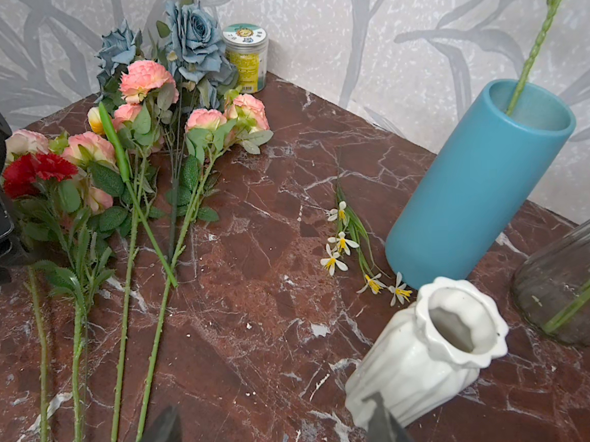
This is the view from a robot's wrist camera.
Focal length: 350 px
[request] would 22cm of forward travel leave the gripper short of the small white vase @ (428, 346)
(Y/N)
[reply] N
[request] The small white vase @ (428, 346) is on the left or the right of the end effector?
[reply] Right.
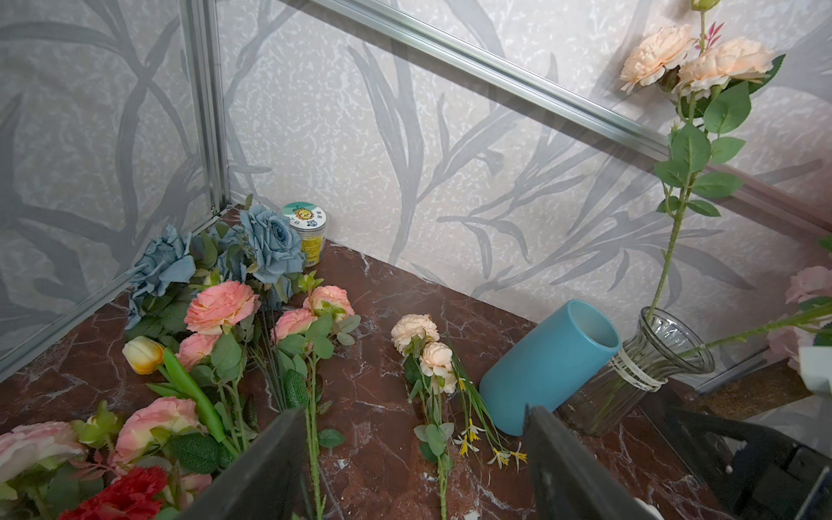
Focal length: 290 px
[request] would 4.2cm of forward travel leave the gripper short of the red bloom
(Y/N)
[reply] Y
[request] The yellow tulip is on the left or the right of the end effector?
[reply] Left.
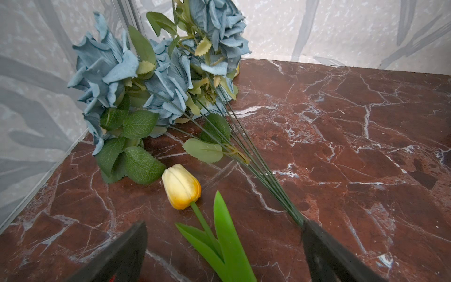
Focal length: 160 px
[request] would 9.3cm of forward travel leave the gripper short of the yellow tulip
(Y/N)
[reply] N
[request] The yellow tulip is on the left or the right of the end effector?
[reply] Left.
